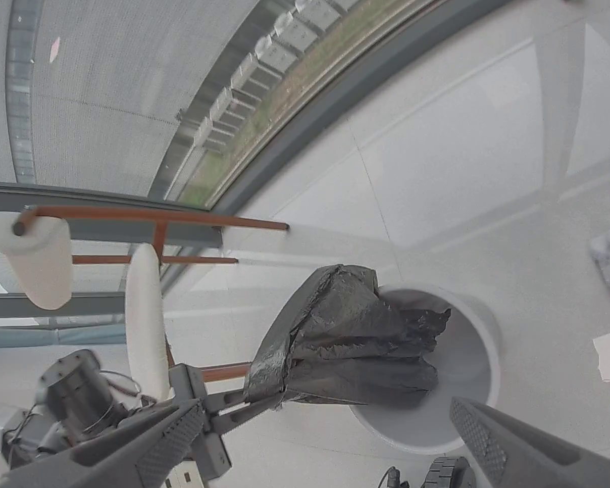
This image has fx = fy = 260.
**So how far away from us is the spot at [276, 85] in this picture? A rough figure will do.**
67 centimetres

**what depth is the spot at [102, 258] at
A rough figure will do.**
69 centimetres

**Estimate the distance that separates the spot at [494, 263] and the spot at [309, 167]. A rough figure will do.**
57 centimetres

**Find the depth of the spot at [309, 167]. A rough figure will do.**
78 centimetres

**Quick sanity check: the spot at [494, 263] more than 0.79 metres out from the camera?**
no

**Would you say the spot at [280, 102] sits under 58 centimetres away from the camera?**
no

